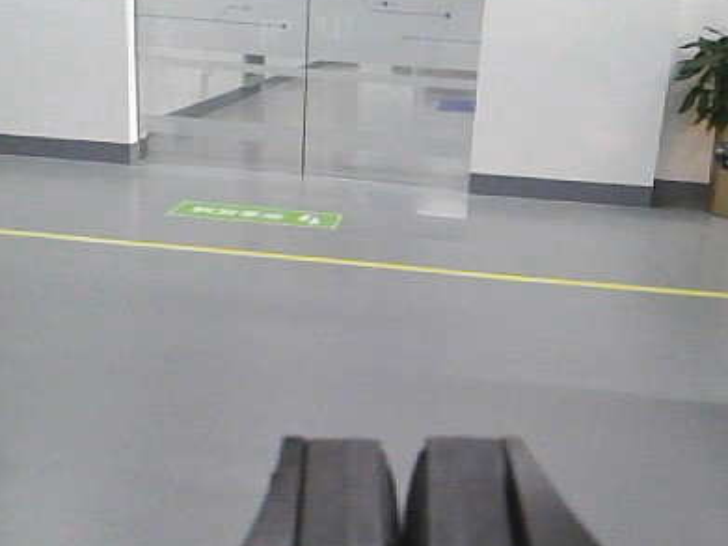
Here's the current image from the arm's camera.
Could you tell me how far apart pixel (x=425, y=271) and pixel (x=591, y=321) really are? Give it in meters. 0.68
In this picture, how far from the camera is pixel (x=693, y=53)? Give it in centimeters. 448
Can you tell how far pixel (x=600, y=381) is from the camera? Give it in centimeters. 247
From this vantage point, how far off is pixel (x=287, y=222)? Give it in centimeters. 391
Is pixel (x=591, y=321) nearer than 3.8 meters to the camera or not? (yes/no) Yes
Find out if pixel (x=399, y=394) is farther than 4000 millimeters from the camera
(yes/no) No
